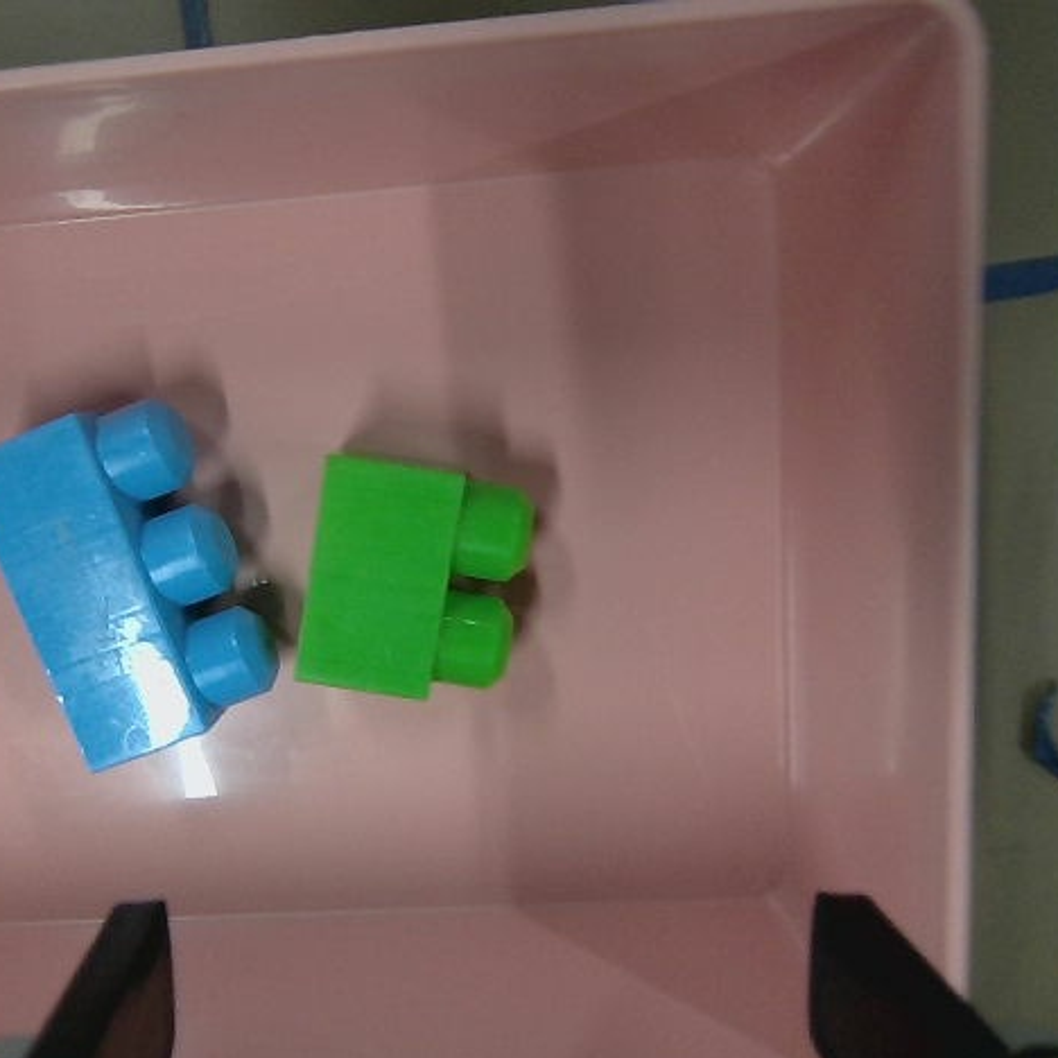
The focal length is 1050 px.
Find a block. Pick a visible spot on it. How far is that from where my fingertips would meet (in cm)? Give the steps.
Where the fingertips would meet: at (484, 921), depth ≈ 16.0 cm
Block: at (102, 575), depth ≈ 29.5 cm
Forward = object depth - fingertip depth = 29.5 - 16.0 = 13.5 cm
Right of the fingertips ≈ -9.7 cm
Down from the fingertips ≈ -4.8 cm
Total distance = √(forward² + right² + down²) = √(13.5² + (-9.7)² + (-4.8)²) = 17.3 cm
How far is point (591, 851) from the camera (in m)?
0.335
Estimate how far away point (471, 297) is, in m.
0.311
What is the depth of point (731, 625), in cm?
32.1
